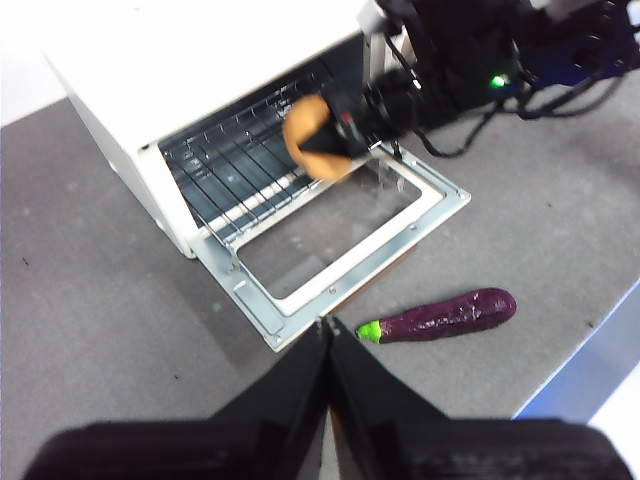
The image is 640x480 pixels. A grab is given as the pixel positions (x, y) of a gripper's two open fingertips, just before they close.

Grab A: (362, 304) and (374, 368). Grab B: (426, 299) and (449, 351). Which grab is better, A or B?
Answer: B

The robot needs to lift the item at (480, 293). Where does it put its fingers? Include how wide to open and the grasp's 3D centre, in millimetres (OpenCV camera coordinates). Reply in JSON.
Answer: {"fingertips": [[435, 293], [453, 356]], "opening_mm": 72, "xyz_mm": [123, 88, 480]}

